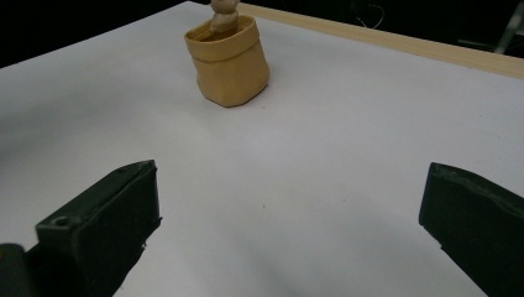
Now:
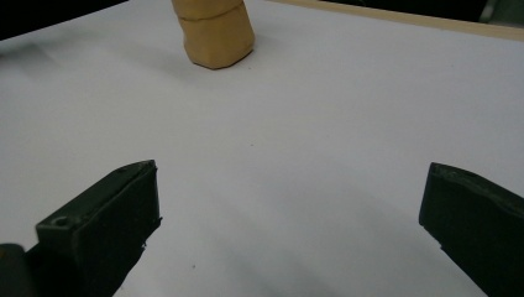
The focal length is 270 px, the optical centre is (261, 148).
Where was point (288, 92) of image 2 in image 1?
[303, 141]
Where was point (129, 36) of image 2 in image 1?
[143, 60]
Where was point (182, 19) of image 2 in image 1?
[196, 59]
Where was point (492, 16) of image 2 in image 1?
[520, 24]
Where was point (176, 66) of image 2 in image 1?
[189, 100]
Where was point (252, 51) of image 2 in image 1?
[267, 86]
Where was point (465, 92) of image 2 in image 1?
[494, 153]
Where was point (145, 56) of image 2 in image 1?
[158, 86]
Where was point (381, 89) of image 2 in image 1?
[402, 144]
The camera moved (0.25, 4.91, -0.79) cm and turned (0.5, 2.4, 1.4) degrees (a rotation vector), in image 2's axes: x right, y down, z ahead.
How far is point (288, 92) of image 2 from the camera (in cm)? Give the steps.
In image 1: (303, 141)
Lens distortion: small
Corrected for the turn = (303, 141) rotated by (-0.5, -2.4, -1.4) degrees = (291, 143)
Parallax in y = 143 - 92 = 51 px
Pixels from centre = 143 - 148 = -5 px
Depth = (focal length * move down - pixels from centre * move ahead) / parallax = (270 * 4.91 - (-5) * (-0.79)) / 51 = (1325.7 - 3.95) / 51 = 1321.75 / 51 = 25.9 cm
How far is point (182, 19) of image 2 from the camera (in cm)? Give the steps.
In image 1: (196, 59)
Lens distortion: small
Corrected for the turn = (196, 59) rotated by (-0.5, -2.4, -1.4) degrees = (182, 62)
Parallax in y = 62 - 19 = 43 px
Pixels from centre = 62 - 148 = -86 px
Depth = (focal length * move down - pixels from centre * move ahead) / parallax = (270 * 4.91 - (-86) * (-0.79)) / 43 = (1325.7 - 67.94) / 43 = 1257.76 / 43 = 29.3 cm
